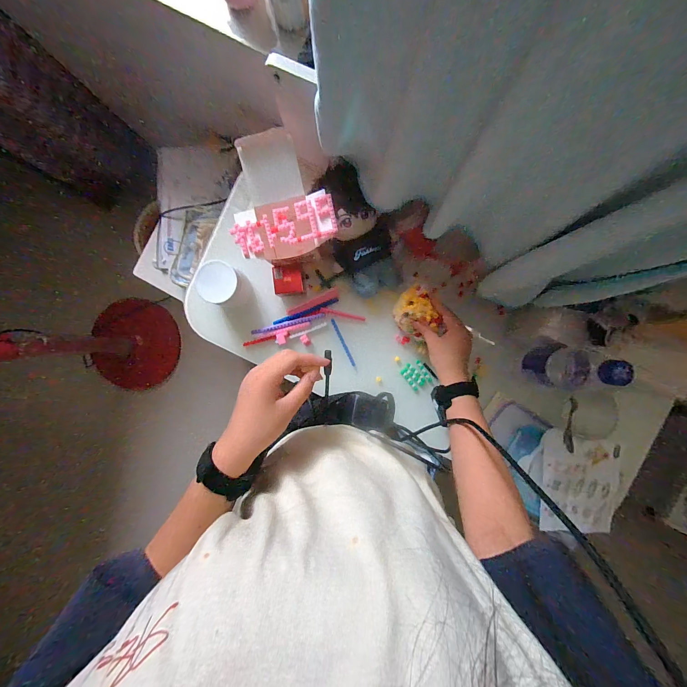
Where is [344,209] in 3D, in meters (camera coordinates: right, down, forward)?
(0.002, -0.220, 0.486)

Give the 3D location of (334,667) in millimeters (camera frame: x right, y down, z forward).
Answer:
(-5, 172, 156)

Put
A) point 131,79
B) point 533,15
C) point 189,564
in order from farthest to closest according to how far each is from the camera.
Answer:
point 131,79, point 533,15, point 189,564

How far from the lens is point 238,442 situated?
30.0 cm

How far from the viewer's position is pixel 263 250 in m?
0.504

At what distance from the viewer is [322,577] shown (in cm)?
19.5

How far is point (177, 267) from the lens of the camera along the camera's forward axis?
2.468 ft

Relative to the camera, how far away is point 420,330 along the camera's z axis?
0.518 meters

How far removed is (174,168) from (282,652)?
0.961 meters

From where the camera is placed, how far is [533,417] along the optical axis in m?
0.523

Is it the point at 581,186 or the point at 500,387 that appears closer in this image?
the point at 581,186

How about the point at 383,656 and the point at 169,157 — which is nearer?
the point at 383,656

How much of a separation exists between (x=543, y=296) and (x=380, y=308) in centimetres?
26.4

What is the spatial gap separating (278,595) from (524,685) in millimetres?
145

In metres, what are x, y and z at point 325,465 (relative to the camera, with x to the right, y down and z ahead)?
(-0.020, 0.137, 0.332)

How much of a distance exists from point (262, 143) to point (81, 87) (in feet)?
1.491

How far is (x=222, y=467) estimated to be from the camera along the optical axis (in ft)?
0.964

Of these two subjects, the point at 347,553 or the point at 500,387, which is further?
the point at 500,387

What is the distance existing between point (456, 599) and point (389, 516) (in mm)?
73

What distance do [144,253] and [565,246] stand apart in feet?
2.981

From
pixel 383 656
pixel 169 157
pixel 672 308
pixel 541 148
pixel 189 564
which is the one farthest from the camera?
pixel 169 157

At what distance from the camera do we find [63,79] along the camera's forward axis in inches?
21.72

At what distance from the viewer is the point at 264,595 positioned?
0.181 metres
